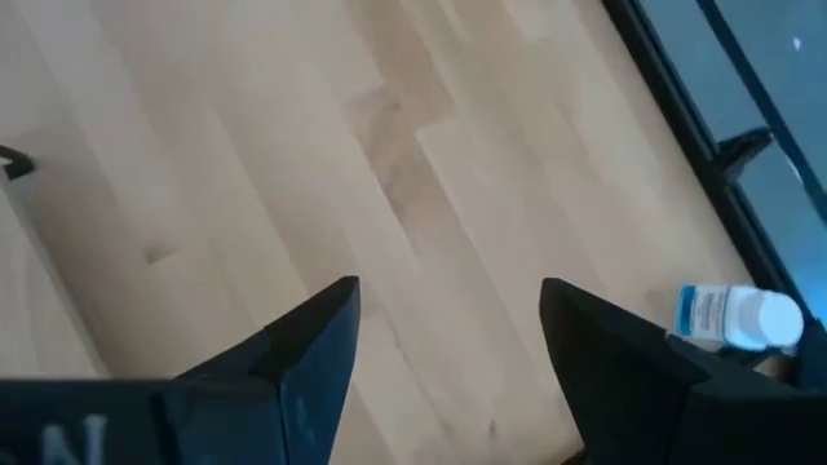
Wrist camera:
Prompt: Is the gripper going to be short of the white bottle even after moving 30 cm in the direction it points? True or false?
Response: False

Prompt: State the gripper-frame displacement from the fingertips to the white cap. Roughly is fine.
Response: Right 26 cm, down 12 cm and forward 18 cm

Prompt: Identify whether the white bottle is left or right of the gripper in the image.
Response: Right

